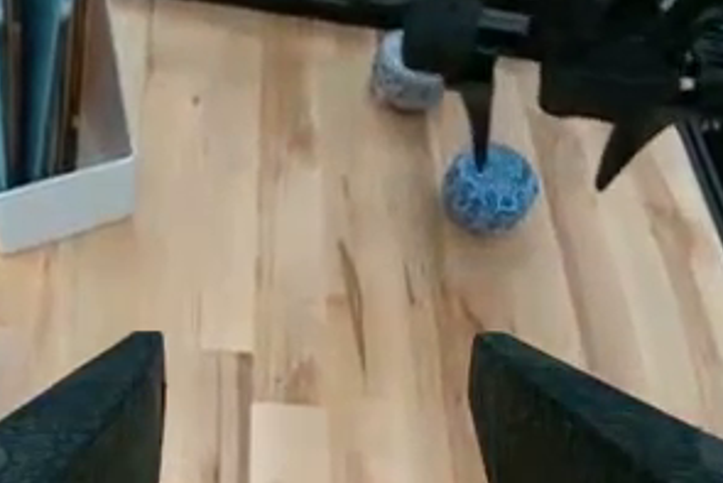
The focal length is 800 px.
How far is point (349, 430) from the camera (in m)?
0.467
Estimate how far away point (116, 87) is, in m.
0.466
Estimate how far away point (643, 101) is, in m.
0.379
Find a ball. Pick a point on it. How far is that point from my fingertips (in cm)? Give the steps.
Where the fingertips would meet: pixel (327, 369), depth: about 11.0 cm
Ball: pixel (488, 194), depth: about 54.1 cm
Ahead = object depth - fingertip depth = 54.1 - 11.0 = 43.1 cm
Right of the fingertips: about 15.0 cm
Down from the fingertips: about -4.4 cm
Straight-line distance = sqrt(ahead^2 + right^2 + down^2) = sqrt(43.1^2 + 15.0^2 + (-4.4)^2) = 45.8 cm
